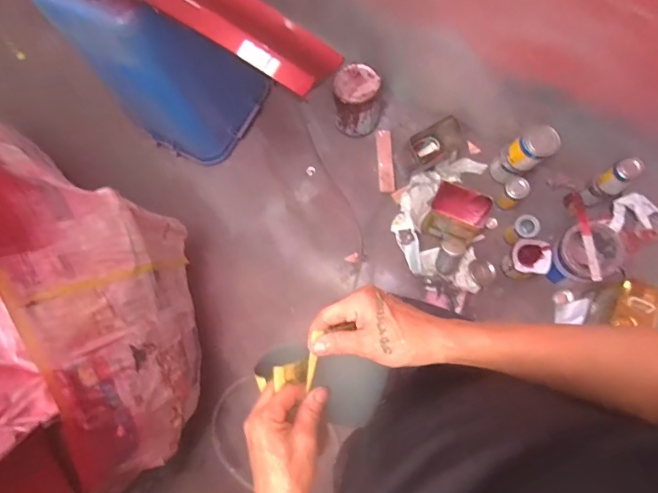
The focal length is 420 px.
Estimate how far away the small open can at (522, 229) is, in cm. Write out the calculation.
Edge pixels: (504, 236), (540, 223)
Physical span ~ 12.7 cm
Span in the image = sqrt((540 - 504)**2 + (236 - 223)**2) = 38 px
Depth = focal length * physical span / span in the image = 420 * 12.7 / 38 = 140.4 cm
